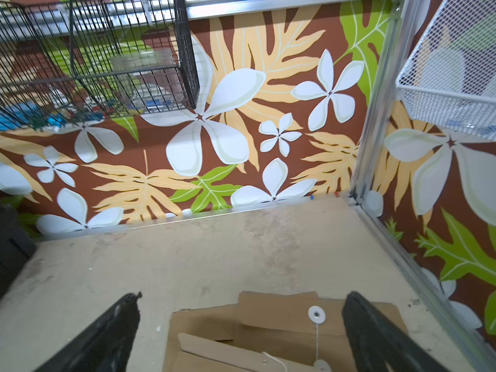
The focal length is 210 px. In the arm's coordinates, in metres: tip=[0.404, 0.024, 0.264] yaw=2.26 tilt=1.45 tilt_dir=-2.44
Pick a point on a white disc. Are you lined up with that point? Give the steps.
White disc: at (316, 313)
Going straight down, the gripper lands: below the picture
Offset right in the picture ≈ 0.084 m
Offset up in the picture ≈ 0.112 m
Picture right, in the arm's axes = (cos(yaw), sin(yaw)) = (cos(2.26), sin(2.26)) = (-0.636, 0.772)
Picture up, in the arm's axes = (-sin(yaw), cos(yaw)) = (-0.772, -0.636)
Move = offset right × picture right + offset up × picture up = 0.084 × (-0.636, 0.772) + 0.112 × (-0.772, -0.636) = (-0.140, -0.006) m
Target = tip + move = (0.404, 0.024) + (-0.140, -0.006) = (0.264, 0.018) m
Distance to move = √((-0.140)² + (-0.006)²) = 0.140 m
Lined up (within 0.02 m)? 0.140 ≥ 0.02, so no
